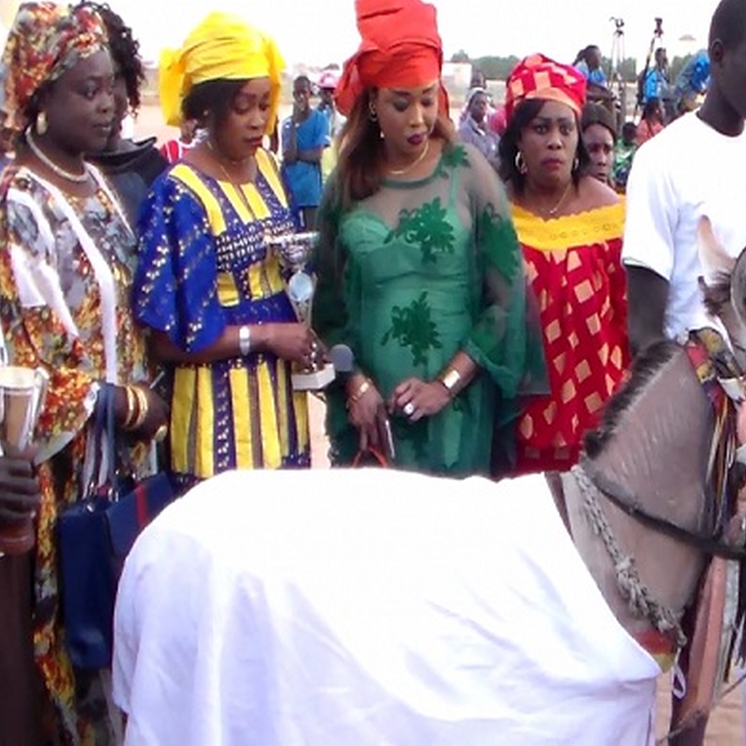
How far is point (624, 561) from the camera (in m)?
2.48
